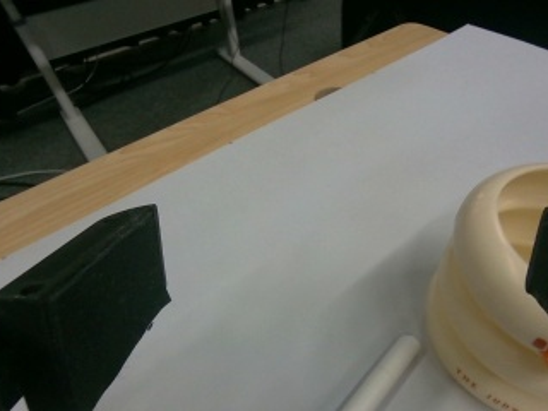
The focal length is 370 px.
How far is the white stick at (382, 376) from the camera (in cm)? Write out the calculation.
True span ~ 1.5 cm
Endpoints: (372, 368), (394, 387)
Span in the image = sqrt((394 - 372)**2 + (387 - 368)**2) = 29 px
Depth = focal length * true span / span in the image = 370 * 1.5 / 29 = 19.1 cm
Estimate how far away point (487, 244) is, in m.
0.15
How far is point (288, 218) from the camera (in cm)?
29.0
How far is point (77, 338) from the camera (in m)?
0.06
